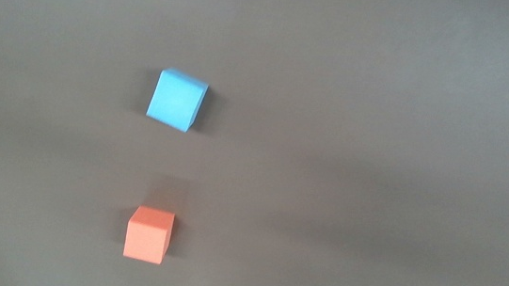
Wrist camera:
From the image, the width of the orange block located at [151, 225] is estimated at 0.065 metres.
